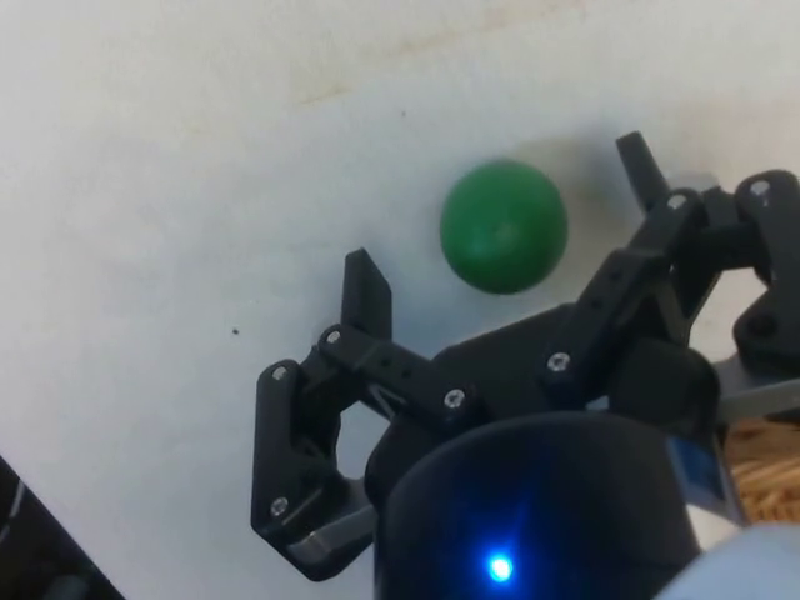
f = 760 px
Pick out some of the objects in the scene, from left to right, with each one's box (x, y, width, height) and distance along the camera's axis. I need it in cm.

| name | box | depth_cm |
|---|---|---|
| green ball | [440, 160, 128, 134] | 23.1 |
| wicker basket | [725, 419, 75, 103] | 29.6 |

